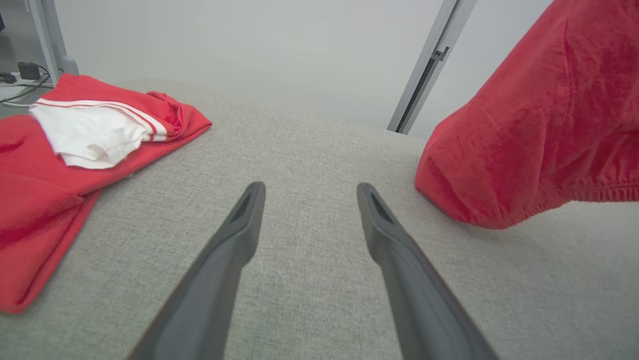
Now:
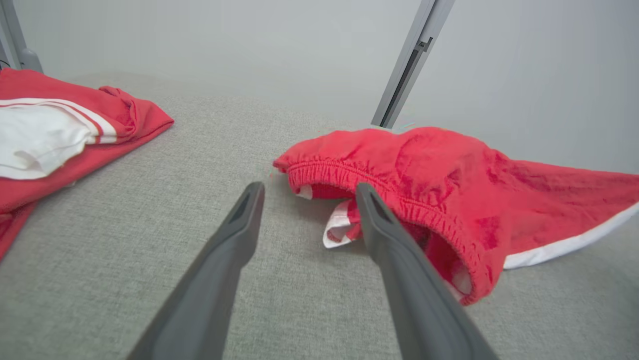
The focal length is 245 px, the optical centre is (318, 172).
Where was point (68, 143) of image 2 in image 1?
[128, 139]
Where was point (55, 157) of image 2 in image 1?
[120, 151]
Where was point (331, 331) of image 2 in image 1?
[357, 307]
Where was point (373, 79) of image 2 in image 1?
[390, 87]
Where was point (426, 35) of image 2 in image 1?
[442, 44]
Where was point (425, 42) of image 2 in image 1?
[441, 51]
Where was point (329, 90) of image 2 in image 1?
[347, 98]
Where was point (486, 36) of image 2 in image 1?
[502, 46]
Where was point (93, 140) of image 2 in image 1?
[147, 137]
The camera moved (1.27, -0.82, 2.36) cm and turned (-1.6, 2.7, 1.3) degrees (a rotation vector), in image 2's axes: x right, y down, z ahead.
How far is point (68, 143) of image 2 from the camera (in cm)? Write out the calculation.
In image 1: (128, 139)
Lens distortion: too large to triangulate
Depth by eye ≈ 17.2 cm
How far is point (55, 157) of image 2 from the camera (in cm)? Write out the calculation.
In image 1: (120, 151)
Lens distortion: too large to triangulate
Depth by eye ≈ 15.9 cm
